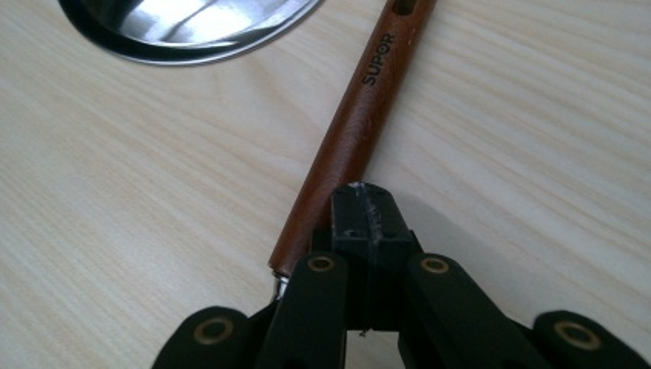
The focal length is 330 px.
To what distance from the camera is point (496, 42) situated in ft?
0.428

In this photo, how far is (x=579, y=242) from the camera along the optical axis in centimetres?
11.0

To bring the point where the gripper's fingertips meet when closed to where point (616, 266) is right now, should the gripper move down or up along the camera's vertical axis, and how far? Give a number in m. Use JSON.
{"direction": "down", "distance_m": 0.020}

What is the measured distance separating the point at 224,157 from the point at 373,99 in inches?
2.39

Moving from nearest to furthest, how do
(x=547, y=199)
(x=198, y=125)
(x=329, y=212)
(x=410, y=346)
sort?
(x=410, y=346) < (x=329, y=212) < (x=547, y=199) < (x=198, y=125)

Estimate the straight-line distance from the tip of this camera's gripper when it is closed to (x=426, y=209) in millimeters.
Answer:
27

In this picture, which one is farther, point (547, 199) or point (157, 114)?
point (157, 114)

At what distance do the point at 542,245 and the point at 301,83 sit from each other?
10.5cm

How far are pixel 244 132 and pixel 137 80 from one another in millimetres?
56

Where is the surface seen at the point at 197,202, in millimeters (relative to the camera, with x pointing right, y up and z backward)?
(-48, -7, -126)

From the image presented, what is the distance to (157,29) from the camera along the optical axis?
147mm

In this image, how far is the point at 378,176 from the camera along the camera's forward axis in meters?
0.122

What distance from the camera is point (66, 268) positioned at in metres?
0.125

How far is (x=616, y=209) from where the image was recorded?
11.1 cm

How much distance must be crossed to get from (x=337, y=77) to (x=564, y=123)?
8.6 cm

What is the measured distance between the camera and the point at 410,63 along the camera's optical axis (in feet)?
0.430

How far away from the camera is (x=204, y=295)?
0.117 meters

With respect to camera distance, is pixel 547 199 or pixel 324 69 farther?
pixel 324 69

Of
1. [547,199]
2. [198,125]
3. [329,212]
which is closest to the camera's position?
[329,212]

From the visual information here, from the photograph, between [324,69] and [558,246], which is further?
[324,69]

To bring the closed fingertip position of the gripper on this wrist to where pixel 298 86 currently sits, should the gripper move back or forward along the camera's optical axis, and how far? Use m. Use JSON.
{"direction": "forward", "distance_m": 0.022}

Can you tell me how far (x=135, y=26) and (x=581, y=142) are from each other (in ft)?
0.614

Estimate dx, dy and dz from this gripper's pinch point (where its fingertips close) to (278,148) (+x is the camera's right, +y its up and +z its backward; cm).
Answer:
(-2.7, 2.0, -1.6)

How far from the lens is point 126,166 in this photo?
133mm

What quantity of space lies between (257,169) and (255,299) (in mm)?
47

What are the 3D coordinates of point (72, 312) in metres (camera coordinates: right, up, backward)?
(-0.092, -0.047, -0.121)

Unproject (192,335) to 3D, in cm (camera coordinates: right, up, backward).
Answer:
(-2.2, -2.5, -5.4)
